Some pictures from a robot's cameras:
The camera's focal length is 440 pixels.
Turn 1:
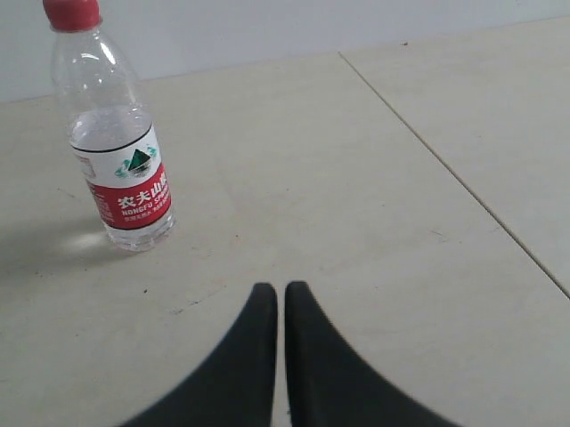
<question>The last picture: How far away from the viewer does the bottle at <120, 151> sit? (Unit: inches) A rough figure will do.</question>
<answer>13 inches.</answer>
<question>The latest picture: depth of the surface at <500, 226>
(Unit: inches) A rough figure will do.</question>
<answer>18 inches.</answer>
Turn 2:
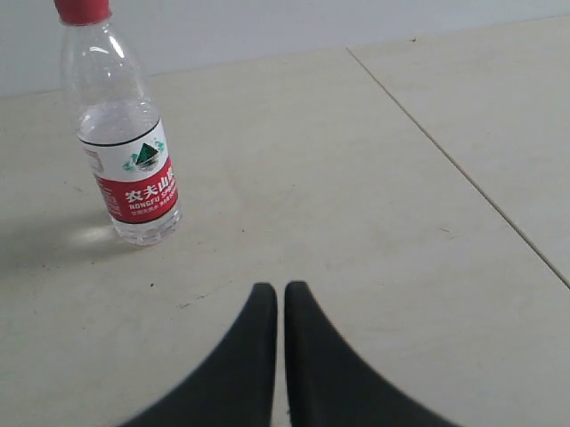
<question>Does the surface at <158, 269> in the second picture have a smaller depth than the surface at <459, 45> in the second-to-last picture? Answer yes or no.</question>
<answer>Yes.</answer>
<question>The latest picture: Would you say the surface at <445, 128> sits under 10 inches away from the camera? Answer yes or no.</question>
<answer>No.</answer>
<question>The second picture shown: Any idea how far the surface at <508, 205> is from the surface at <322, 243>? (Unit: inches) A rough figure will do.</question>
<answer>8 inches.</answer>
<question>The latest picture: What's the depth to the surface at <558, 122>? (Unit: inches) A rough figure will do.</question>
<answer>22 inches.</answer>
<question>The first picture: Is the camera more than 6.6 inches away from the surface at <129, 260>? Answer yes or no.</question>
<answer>Yes.</answer>
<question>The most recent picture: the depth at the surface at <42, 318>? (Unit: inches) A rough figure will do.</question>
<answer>14 inches.</answer>
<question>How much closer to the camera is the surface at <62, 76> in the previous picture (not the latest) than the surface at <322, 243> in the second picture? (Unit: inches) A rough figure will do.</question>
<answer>5 inches.</answer>
